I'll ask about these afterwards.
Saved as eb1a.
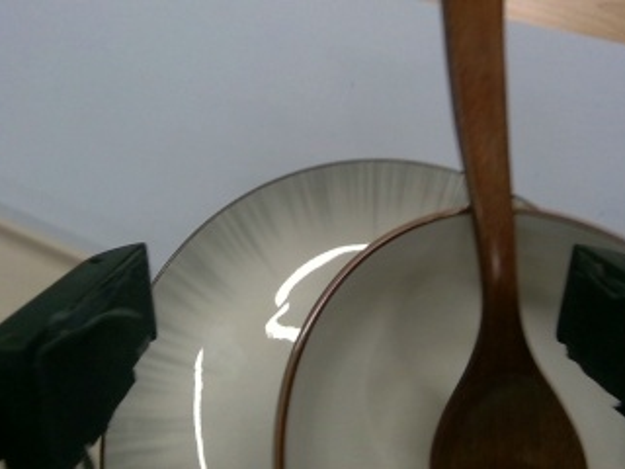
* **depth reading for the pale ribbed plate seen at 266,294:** 173 mm
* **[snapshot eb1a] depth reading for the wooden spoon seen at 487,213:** 109 mm
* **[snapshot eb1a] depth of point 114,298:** 76 mm
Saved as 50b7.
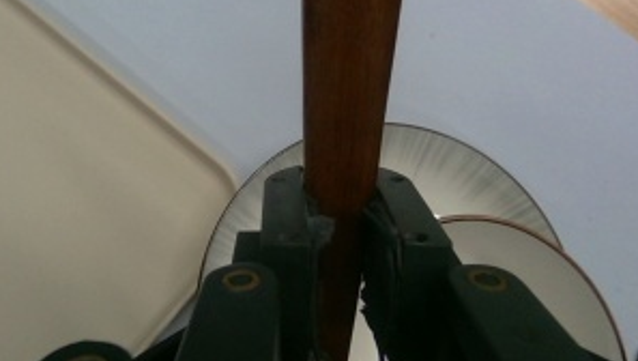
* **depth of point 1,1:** 259 mm
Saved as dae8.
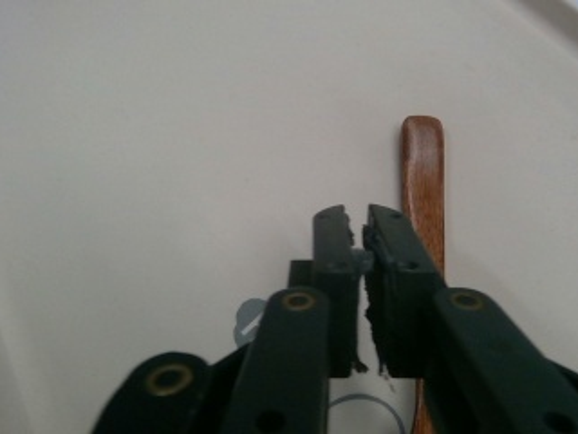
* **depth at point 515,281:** 128 mm
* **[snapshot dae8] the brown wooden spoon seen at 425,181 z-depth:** 143 mm
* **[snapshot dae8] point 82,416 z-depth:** 131 mm
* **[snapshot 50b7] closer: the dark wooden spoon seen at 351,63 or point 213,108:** the dark wooden spoon seen at 351,63
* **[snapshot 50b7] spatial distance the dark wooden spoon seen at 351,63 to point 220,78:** 205 mm
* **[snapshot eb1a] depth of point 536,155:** 211 mm
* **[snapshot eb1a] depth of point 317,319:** 102 mm
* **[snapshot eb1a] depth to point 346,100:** 235 mm
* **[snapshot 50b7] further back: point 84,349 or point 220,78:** point 220,78
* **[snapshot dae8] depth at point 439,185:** 143 mm
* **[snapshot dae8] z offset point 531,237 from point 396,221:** 40 mm
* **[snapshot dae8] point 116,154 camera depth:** 170 mm
